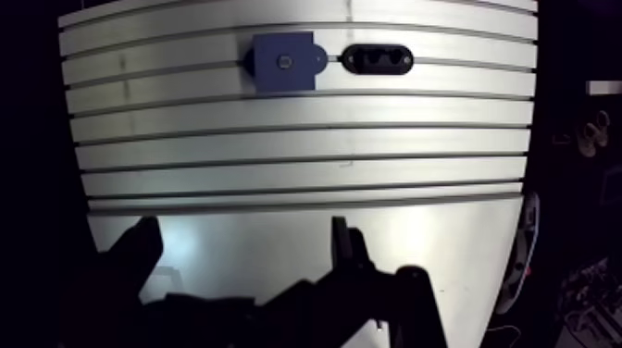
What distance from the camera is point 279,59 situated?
419 mm

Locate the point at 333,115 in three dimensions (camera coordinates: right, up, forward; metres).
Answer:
(0.039, 0.101, 0.516)

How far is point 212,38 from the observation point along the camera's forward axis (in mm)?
467

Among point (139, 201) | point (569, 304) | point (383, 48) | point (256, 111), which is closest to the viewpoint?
point (383, 48)

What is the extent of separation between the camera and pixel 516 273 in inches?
24.17

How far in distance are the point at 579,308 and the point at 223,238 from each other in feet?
7.501

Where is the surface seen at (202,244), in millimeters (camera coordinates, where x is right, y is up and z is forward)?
(-177, -103, 576)

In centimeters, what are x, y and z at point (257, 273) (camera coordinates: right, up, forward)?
(-8.6, -15.6, 60.2)

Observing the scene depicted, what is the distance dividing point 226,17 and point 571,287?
243.0cm

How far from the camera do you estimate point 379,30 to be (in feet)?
1.542

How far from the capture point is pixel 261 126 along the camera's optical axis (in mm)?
522

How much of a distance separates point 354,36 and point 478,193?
340mm

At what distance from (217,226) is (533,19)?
63.7 centimetres

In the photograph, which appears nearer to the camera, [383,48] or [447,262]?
[383,48]

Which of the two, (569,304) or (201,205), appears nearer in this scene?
(201,205)

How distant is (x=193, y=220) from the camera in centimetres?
55.8

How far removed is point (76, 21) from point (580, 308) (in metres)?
2.669

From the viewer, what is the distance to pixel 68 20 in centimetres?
43.5

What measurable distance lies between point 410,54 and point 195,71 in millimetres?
313

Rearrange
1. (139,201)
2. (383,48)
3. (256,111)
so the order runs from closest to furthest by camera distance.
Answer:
(383,48) < (256,111) < (139,201)

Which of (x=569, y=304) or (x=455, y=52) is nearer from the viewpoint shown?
(x=455, y=52)

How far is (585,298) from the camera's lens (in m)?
1.686

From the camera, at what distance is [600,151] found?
155.9cm
